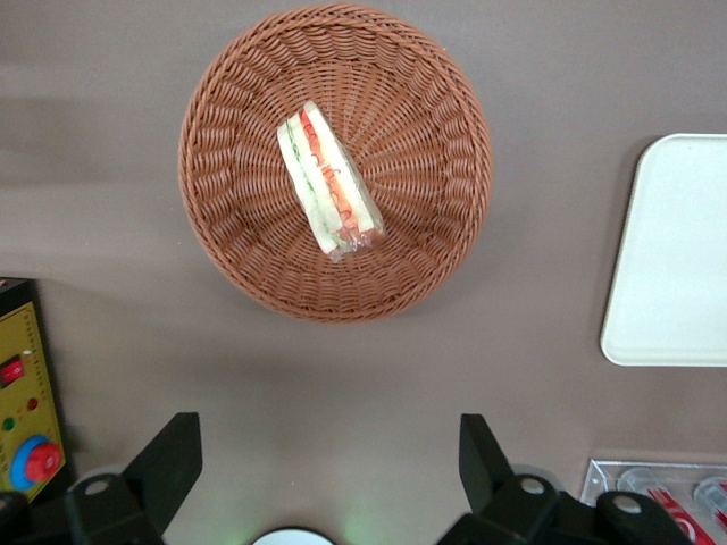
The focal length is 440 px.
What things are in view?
Wicker basket, wrapped sandwich, white tray, yellow control box with buttons, clear container with red-and-clear items, white round object
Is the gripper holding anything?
No, nothing.
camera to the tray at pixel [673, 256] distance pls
19.3 in.
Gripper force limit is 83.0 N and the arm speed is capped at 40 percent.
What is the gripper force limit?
The gripper force limit is 83.0 N.
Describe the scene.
A round brown wicker basket with a wrapped sandwich in it sits on a plain grey surface, with a white tray to its right. A yellow box with buttons is at the left edge, and a clear container holding red-and-clear items is at the lower right. Two black gripper fingers reach in from the bottom, with part of a white round object between them.
